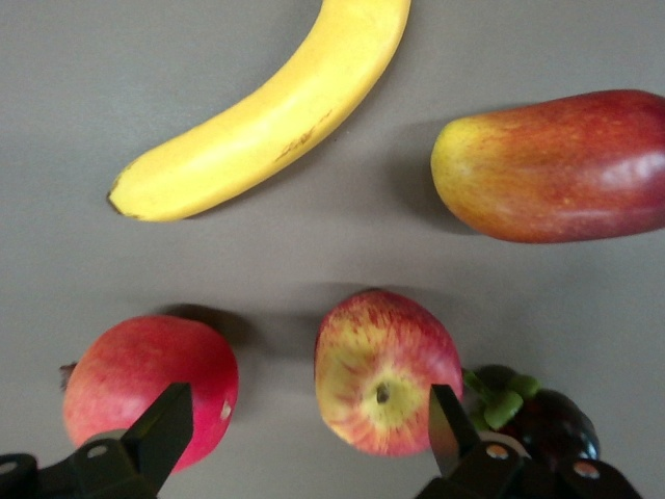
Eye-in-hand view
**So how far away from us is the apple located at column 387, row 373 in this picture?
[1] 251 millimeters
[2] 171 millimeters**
[2]

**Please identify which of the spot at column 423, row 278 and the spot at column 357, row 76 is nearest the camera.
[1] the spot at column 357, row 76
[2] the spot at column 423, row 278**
[1]

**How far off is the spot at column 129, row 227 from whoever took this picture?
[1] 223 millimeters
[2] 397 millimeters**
[1]

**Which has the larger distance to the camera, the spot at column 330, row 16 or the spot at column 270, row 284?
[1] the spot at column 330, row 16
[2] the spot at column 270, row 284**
[2]

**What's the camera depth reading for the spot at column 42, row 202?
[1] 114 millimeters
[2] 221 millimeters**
[2]

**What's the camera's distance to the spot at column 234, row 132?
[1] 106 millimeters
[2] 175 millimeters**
[2]

